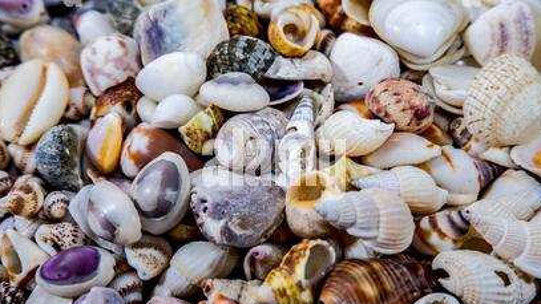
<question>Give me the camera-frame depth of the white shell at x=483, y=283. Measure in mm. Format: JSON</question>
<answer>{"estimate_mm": 191}</answer>
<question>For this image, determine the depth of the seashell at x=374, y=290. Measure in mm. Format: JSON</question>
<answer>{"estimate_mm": 188}</answer>
